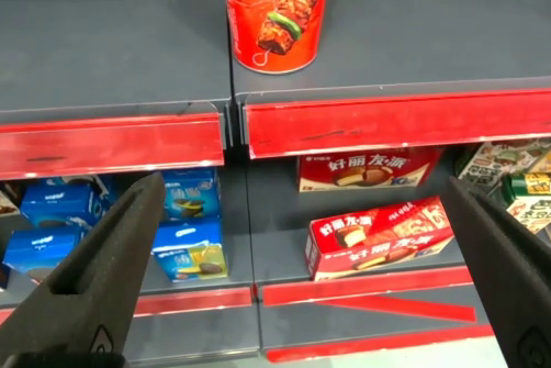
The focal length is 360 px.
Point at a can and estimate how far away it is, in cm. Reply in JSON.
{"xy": [276, 25], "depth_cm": 23.4}
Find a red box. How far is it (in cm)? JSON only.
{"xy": [361, 241], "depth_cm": 54.1}
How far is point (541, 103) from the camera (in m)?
0.281
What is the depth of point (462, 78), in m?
0.268
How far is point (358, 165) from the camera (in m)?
0.661
